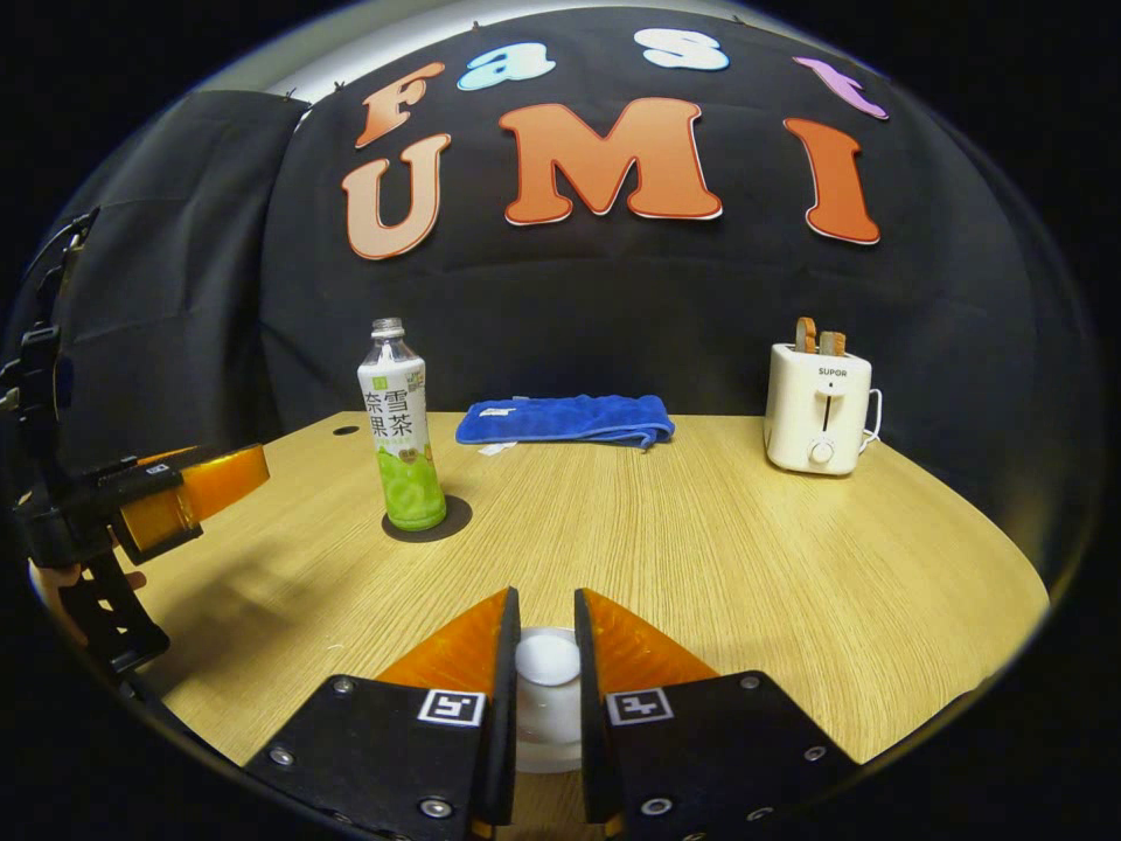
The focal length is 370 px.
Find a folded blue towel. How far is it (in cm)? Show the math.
Position in the image: (565, 421)
Edges: (461, 422), (672, 422)
Apparent span = 672 - 461 = 211 px
True span ≈ 36.5 cm
Depth = focal length * true span / apparent span = 370 * 36.5 / 211 = 64.0 cm
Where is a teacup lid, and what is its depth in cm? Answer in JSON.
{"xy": [548, 660], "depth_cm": 10.1}
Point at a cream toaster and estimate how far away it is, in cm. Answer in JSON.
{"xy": [819, 407], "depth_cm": 35.9}
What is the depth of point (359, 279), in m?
0.71
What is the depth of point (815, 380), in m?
0.35
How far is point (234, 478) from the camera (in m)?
0.17
